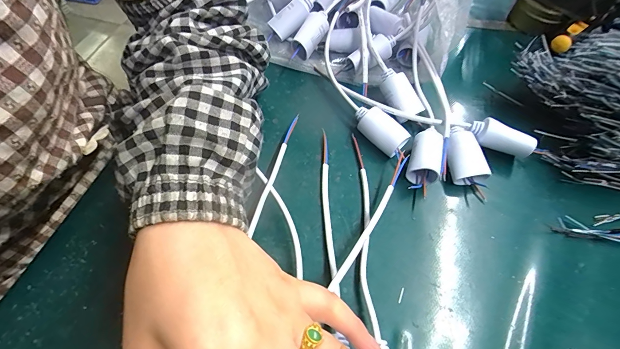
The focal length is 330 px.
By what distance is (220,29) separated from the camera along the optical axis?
259 mm

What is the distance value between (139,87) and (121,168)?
0.258 ft

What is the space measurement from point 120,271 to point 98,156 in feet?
0.406

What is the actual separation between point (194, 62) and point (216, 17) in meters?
0.051

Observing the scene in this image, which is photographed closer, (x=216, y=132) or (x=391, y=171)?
(x=216, y=132)

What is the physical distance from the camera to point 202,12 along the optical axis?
0.818 ft

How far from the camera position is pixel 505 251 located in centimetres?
26.0

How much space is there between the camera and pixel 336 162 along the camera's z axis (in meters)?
0.297

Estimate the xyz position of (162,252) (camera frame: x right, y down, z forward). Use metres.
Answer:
(-0.072, 0.038, 0.164)

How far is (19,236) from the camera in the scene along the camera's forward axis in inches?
10.30

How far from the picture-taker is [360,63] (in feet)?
1.055

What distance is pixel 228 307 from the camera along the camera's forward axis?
157 millimetres

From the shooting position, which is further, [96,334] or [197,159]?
[96,334]

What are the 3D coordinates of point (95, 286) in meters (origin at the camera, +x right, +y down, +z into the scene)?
(-0.152, 0.079, 0.236)

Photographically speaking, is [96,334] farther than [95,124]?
No

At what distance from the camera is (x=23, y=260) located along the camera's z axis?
26.8 centimetres

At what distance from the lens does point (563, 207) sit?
10.83 inches

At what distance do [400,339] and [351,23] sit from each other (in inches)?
12.03

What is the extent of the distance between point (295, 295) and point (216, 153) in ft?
0.303

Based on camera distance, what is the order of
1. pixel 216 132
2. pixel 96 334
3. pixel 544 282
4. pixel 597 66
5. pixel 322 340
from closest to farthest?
1. pixel 322 340
2. pixel 216 132
3. pixel 96 334
4. pixel 544 282
5. pixel 597 66

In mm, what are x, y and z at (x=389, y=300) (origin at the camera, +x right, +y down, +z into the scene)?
(57, 90, 238)

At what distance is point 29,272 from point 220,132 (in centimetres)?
17.8

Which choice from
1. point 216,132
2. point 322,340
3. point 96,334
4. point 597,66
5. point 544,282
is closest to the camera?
point 322,340
